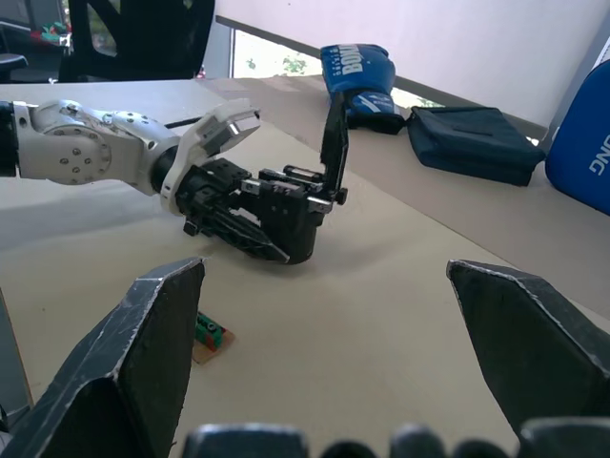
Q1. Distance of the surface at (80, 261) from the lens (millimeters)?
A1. 281

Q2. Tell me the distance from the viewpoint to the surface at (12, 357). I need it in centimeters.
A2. 21.0

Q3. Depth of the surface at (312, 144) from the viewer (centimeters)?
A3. 56.8

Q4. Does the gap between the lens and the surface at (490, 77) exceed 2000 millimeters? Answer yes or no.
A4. no

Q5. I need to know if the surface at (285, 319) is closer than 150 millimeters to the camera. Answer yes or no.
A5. no

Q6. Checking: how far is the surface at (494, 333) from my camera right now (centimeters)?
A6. 8.3

